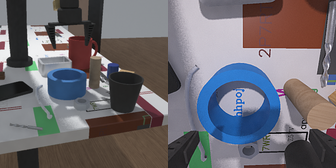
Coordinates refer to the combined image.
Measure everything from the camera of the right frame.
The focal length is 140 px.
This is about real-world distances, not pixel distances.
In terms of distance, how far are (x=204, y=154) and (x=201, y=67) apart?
0.154 m

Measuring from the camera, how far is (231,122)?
0.670ft

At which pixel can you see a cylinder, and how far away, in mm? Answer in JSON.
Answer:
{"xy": [311, 105], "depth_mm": 132}

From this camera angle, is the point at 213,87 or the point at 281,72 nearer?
the point at 213,87

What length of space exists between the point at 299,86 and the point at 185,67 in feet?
0.527

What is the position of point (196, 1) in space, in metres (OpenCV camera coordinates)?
(-0.070, -0.104, 0.171)

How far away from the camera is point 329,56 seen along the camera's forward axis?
0.640 ft

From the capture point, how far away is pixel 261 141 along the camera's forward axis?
0.241m

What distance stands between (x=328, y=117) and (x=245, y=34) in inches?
5.54

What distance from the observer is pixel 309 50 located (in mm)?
197

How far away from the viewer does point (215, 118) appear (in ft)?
0.607

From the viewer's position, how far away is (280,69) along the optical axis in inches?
8.00

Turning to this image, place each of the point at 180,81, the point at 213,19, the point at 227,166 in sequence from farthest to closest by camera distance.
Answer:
the point at 227,166, the point at 180,81, the point at 213,19

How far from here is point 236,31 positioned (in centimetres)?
18.4

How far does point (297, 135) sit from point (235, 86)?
0.461 feet

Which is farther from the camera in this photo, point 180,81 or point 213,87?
point 180,81

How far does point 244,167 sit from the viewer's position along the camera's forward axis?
0.844 ft

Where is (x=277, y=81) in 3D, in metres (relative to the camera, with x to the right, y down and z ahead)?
(0.038, -0.004, 0.209)

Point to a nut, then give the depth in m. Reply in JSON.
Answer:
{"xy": [248, 151], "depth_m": 0.237}
